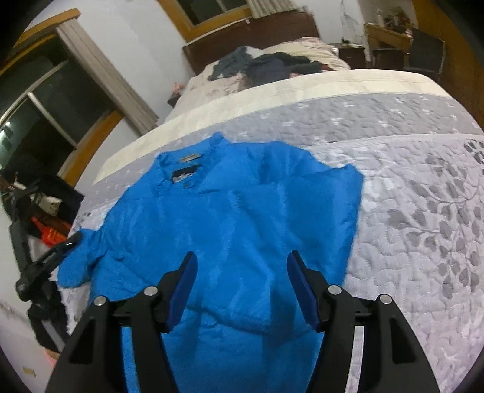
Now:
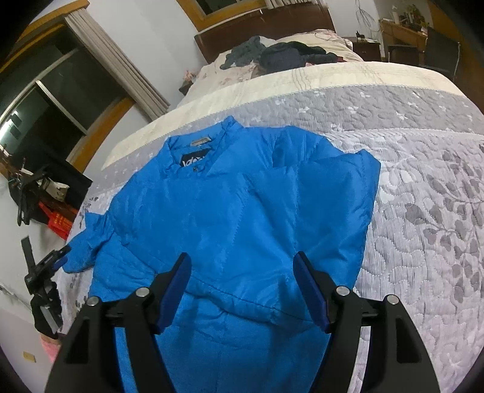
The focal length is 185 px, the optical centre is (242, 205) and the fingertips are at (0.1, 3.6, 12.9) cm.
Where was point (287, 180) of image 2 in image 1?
[276, 195]
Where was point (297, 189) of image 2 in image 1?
[285, 203]
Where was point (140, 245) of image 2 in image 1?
[136, 260]
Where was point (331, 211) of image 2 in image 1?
[316, 224]
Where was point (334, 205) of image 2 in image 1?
[319, 218]
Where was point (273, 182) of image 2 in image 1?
[263, 198]
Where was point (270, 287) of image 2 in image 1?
[262, 301]
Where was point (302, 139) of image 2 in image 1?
[286, 154]
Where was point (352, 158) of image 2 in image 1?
[337, 173]
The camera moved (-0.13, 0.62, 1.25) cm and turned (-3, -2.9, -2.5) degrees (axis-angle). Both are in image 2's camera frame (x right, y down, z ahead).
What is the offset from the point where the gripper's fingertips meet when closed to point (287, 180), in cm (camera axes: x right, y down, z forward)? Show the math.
Match in image 1: (276, 195)
Lens distortion: small
Corrected for the turn = (276, 195) rotated by (3, 2.9, 2.5) degrees = (287, 187)
Disparity in y = 187 - 180 = 7 px, too small to triangulate
Estimated depth ~ 18.3 cm
Right of the camera ~ 4.6 cm
Down from the camera ~ -2.6 cm
Offset = (right, down, depth) - fingertips = (4.6, -2.6, 18.3) - (0.1, 3.6, 12.9) = (4.5, -6.2, 5.4) cm
Between the fingers? no
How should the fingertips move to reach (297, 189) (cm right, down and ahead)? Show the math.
Match in image 1: (285, 203)
Lens distortion: small
Corrected for the turn = (285, 203) rotated by (3, 2.9, 2.5) degrees = (295, 195)
Disparity in y = 195 - 189 = 6 px, too small to triangulate
Estimated depth ~ 17.1 cm
Right of the camera ~ 5.3 cm
Down from the camera ~ -1.6 cm
Offset = (right, down, depth) - fingertips = (5.3, -1.6, 17.1) - (0.1, 3.6, 12.9) = (5.2, -5.2, 4.2) cm
Between the fingers? no
